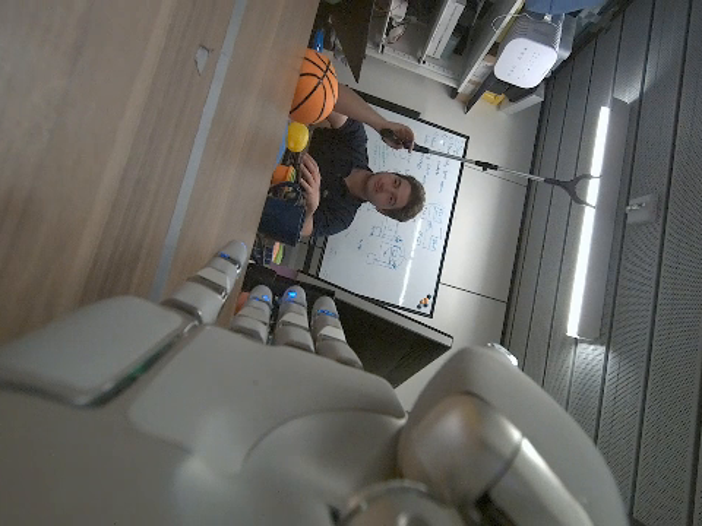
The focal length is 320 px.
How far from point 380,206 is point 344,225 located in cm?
19.0

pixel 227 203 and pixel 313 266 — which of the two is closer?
pixel 227 203

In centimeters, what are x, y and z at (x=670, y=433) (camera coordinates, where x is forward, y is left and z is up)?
(117.2, -121.8, -60.0)

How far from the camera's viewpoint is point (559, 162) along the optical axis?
2.164 metres

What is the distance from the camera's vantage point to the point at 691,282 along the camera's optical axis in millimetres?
1224

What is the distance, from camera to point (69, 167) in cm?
14.1

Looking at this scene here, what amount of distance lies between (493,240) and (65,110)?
98.22 inches

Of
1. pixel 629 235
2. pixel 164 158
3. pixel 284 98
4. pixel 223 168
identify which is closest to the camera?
pixel 164 158

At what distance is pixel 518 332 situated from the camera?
2134 millimetres

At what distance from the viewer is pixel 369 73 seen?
2.315 metres

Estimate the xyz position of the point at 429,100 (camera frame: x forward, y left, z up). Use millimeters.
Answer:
(2358, -572, 1093)

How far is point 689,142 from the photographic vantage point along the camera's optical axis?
1353mm

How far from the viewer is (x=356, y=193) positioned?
4.780 ft

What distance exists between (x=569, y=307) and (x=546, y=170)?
1071 millimetres

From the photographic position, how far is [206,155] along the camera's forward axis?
0.883 ft

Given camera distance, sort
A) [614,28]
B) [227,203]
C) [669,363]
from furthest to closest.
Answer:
1. [614,28]
2. [669,363]
3. [227,203]

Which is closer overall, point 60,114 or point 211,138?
point 60,114

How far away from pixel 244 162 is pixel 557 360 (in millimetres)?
2012

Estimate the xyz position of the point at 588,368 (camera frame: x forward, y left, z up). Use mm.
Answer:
(1575, -1199, -494)

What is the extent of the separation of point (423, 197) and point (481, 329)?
1287mm

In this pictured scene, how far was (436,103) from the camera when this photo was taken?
2.363m

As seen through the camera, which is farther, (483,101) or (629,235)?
(483,101)

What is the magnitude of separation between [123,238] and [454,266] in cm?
227.2
